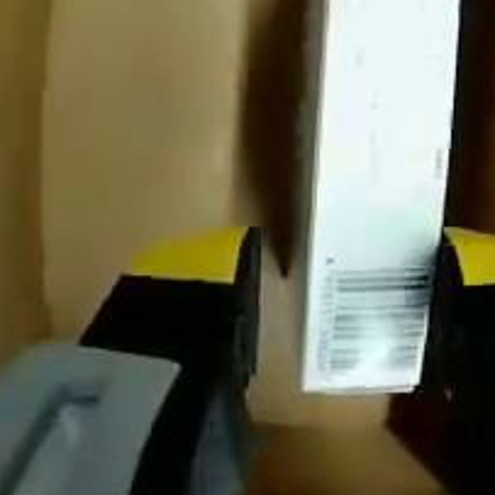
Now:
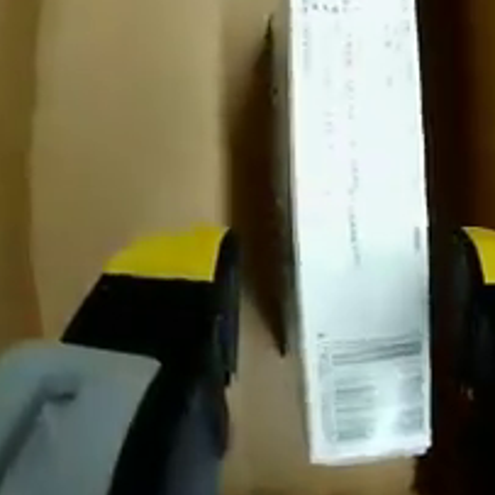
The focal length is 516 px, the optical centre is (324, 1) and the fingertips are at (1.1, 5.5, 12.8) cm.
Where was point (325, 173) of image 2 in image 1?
[351, 94]
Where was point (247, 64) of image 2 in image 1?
out of view
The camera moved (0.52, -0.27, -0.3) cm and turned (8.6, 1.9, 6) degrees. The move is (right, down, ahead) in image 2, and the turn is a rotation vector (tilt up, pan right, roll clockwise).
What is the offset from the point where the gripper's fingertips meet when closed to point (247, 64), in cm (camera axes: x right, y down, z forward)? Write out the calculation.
Same point in image 1: out of view, so can't triangulate
Depth ≈ 16.8 cm
Right of the camera = (x - centre x) * depth / focal length = (247 - 324) * 16.8 / 516 = -2.5 cm
Down from the camera = (y - centre y) * depth / focal length = (64 - 1) * 16.8 / 516 = 2.1 cm
From the fingertips = (right, down, depth) - fingertips = (-2.5, 2.1, 16.8) - (1.1, 5.5, 12.8) = (-3.6, -3.4, 4.0) cm
Is that point where the fingertips would close? no
